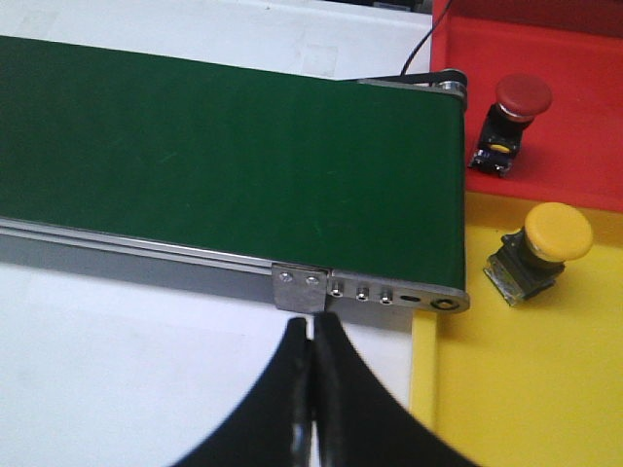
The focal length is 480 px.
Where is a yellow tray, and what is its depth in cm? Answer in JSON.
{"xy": [518, 384], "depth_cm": 31.0}
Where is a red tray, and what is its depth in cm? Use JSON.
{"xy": [569, 160], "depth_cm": 40.3}
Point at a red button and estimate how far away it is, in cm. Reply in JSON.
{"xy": [524, 94], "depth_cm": 33.4}
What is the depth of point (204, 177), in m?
0.301
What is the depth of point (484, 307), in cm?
33.6
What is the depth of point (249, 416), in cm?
7.3
